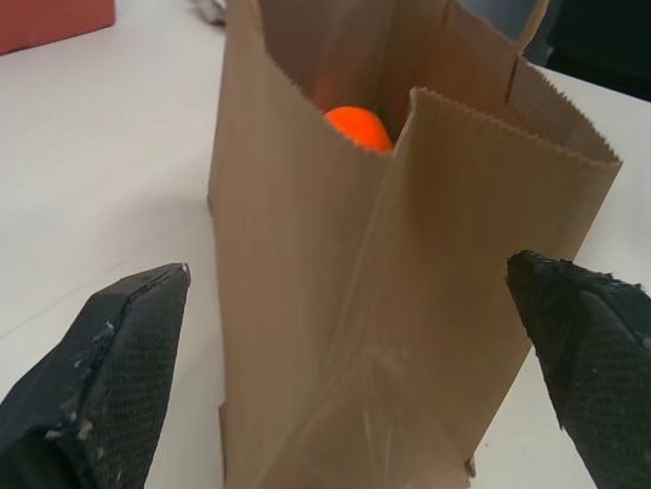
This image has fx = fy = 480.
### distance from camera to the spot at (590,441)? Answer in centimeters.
7.5

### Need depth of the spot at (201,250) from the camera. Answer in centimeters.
29.7

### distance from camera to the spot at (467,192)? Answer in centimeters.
10.1

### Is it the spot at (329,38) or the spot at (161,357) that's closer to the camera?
spot at (161,357)

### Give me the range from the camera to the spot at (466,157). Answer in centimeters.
9.7

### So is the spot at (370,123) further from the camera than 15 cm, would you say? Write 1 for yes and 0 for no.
1

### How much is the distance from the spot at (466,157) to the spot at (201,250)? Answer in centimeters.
22.6

